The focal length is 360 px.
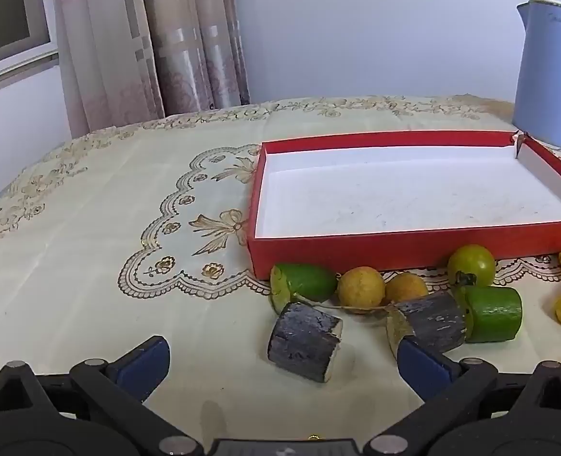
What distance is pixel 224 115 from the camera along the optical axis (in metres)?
0.61

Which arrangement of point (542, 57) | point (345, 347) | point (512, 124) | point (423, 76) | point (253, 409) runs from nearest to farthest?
point (253, 409) < point (345, 347) < point (542, 57) < point (512, 124) < point (423, 76)

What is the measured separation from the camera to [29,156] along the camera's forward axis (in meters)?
0.80

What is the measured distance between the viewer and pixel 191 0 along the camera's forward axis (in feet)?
2.97

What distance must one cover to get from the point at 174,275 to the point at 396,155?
265 mm

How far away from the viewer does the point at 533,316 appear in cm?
18.9

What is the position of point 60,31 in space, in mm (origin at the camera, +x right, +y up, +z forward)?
(-597, 548, 743)

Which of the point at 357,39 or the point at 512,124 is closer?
the point at 512,124

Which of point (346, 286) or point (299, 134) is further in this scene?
point (299, 134)

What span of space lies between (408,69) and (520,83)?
0.74 metres

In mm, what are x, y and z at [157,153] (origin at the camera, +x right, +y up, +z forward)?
(-181, 112, 501)

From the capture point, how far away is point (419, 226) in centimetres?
28.0

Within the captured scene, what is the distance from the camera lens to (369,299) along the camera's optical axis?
0.20 meters

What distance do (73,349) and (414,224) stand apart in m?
0.28

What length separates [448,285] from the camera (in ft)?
0.74

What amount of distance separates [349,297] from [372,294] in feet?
0.04

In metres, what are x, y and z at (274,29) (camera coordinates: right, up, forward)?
(-0.026, 0.745, 1.201)

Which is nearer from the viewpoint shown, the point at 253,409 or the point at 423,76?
the point at 253,409

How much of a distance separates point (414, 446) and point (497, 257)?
0.22 metres

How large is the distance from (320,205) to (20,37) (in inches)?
38.81

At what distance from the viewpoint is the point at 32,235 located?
350 mm

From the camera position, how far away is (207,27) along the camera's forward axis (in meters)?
1.02

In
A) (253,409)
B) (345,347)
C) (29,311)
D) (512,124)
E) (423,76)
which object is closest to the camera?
(253,409)
